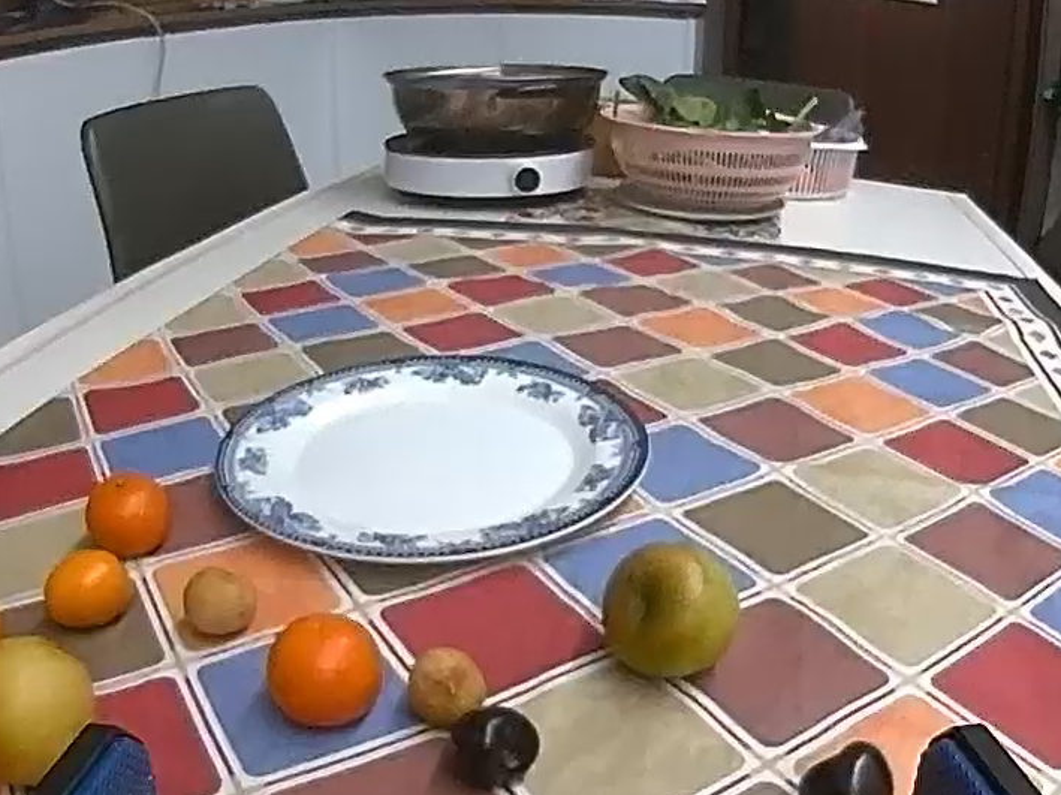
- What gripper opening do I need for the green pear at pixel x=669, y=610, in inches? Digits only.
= 1.9
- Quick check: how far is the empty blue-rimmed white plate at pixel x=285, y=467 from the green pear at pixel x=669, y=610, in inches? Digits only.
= 9.1
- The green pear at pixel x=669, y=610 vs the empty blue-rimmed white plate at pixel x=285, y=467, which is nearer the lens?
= green pear
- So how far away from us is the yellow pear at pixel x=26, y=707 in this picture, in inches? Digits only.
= 9.9
